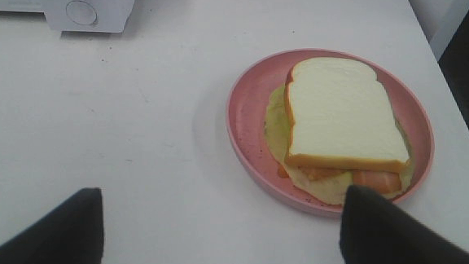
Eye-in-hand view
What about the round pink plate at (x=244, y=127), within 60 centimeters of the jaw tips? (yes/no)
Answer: yes
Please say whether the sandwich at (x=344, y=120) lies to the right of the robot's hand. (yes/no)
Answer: yes
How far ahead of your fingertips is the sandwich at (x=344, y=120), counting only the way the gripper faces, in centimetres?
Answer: Estimated 25.5 centimeters.
